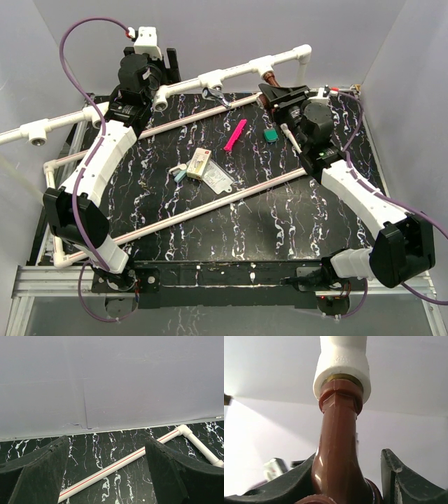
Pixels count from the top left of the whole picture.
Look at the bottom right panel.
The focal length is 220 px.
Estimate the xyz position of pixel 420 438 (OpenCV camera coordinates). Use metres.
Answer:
(0.358, 0.076, 0.867)

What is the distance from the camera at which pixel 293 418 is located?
0.949 meters

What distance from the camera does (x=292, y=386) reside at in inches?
33.22

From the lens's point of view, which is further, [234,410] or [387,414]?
[234,410]

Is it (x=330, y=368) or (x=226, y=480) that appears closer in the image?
(x=330, y=368)

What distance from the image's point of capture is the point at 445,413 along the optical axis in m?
0.847

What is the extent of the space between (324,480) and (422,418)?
891mm

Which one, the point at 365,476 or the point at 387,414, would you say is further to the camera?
the point at 387,414

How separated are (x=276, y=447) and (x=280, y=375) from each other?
1.004ft

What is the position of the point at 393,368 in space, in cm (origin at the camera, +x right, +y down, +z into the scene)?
(17.9, -15.9, 65.2)

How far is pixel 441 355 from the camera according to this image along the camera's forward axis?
558mm

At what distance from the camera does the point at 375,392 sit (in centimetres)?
80.2

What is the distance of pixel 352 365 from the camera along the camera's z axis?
13.3 cm

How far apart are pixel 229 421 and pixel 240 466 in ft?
0.677

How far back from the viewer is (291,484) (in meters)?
0.087

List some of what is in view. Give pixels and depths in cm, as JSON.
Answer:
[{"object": "brown faucet", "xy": [336, 451], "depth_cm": 9.9}, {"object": "white tee", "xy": [343, 353], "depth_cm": 13.9}]

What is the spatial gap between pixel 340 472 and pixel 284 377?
2.421 feet

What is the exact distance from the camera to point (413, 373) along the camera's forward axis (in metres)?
0.656
